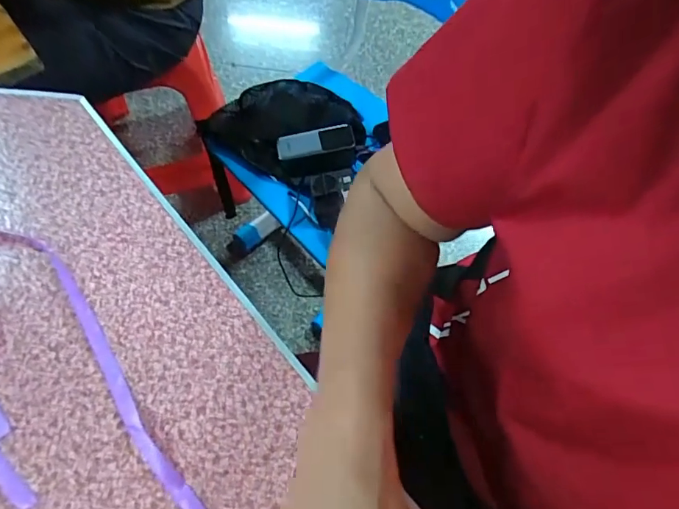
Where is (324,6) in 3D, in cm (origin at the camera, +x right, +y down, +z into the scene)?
(-5.9, -89.7, 167.5)

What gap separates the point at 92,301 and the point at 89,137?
156 millimetres

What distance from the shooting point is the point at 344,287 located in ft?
0.993

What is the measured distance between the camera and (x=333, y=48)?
5.210 ft

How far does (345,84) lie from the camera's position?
2.999 ft

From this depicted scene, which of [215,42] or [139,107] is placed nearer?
[139,107]

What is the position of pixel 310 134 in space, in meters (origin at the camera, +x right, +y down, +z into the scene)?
(-0.051, -0.202, 0.778)

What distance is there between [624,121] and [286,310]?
98.5cm

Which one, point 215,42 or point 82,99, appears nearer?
point 82,99

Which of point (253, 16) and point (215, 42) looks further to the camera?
point (253, 16)

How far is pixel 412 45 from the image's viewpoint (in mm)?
1524

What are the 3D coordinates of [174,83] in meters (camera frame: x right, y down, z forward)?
(-0.324, -0.335, 0.888)

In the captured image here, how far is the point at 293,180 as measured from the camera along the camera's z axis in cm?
80.2

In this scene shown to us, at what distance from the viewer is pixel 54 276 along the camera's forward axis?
33.0cm

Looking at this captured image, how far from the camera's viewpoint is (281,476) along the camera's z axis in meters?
0.283

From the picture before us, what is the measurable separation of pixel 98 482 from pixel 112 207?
0.655 ft

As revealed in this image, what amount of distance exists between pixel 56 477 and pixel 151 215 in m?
0.189

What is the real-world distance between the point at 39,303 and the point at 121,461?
13.1 centimetres

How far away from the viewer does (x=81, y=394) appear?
295 millimetres

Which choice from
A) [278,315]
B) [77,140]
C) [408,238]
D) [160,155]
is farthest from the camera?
[160,155]

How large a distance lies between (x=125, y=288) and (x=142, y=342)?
4.4cm

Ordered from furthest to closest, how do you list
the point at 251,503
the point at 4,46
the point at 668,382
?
1. the point at 4,46
2. the point at 251,503
3. the point at 668,382

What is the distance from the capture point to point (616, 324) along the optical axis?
20.3 centimetres
